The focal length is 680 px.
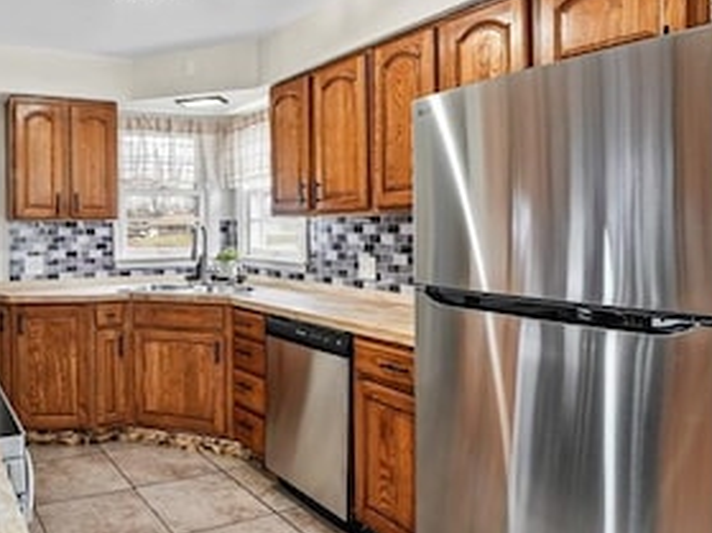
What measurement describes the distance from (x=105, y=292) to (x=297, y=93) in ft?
5.12

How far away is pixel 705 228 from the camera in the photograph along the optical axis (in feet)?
4.98

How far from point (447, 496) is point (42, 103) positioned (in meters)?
3.17

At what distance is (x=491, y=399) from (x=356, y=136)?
1.62 meters

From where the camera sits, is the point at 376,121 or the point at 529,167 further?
the point at 376,121

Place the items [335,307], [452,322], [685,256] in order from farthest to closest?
[335,307] → [452,322] → [685,256]

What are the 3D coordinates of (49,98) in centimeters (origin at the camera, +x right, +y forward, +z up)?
(-185, 376, 103)

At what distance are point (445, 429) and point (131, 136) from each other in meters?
3.23

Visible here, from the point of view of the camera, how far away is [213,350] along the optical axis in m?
3.64

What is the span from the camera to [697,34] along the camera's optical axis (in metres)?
1.52

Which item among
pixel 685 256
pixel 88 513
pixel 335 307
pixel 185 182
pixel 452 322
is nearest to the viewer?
pixel 685 256

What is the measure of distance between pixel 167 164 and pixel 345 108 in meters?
1.80

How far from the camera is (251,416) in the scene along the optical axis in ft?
11.4

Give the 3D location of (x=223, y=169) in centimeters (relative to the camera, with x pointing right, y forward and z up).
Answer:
(-96, 471, 69)

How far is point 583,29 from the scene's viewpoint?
232cm

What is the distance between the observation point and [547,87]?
1735 millimetres

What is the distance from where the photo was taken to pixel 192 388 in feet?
12.0

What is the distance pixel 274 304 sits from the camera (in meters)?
3.29

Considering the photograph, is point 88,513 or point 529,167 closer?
point 529,167

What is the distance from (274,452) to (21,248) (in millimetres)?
2110

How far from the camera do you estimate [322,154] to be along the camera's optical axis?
339 centimetres

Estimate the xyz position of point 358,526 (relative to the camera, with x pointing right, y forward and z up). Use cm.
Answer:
(-3, 283, -101)

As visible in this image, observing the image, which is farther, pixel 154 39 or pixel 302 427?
pixel 154 39
